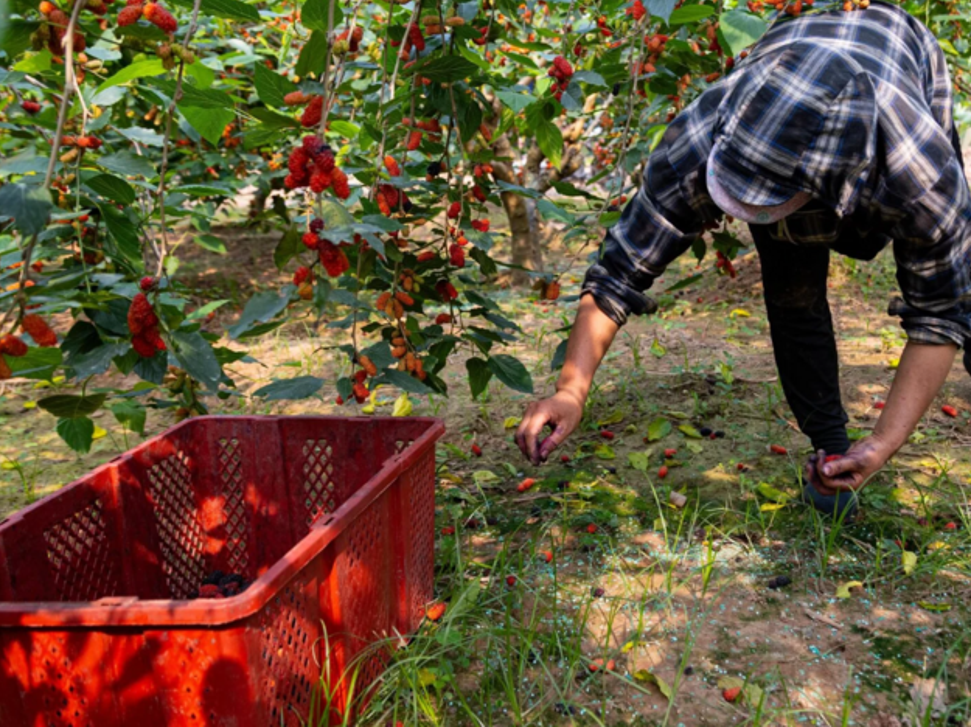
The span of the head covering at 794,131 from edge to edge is 0.28m.
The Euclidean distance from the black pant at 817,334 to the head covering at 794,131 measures 0.80m.
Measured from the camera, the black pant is 2.30m away.
